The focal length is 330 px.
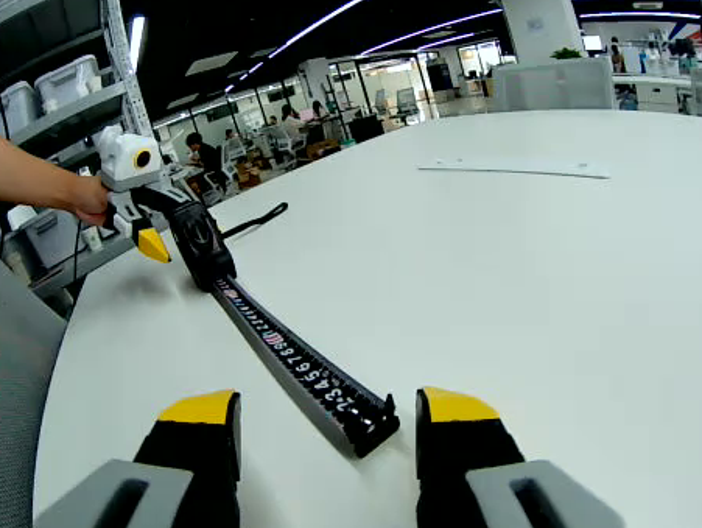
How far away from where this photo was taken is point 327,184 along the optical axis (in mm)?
583

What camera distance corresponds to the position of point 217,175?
164.31 inches

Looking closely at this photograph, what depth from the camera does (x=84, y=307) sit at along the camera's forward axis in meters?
0.38

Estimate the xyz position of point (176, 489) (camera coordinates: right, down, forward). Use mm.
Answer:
(-37, 52, 53)

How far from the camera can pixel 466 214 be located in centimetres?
31.0

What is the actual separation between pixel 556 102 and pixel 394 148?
0.57 metres

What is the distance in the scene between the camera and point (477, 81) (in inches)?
186.00

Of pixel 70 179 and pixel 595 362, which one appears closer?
pixel 595 362

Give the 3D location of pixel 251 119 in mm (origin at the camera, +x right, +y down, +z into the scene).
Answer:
(-1680, -2447, 5027)

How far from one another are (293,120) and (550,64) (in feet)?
15.09

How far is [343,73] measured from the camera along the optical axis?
16.191 ft

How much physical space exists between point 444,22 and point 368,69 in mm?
1684

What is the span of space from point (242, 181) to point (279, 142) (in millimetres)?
904

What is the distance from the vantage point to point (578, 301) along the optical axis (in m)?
0.16

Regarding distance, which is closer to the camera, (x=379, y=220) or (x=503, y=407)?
(x=503, y=407)

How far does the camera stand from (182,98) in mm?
4507
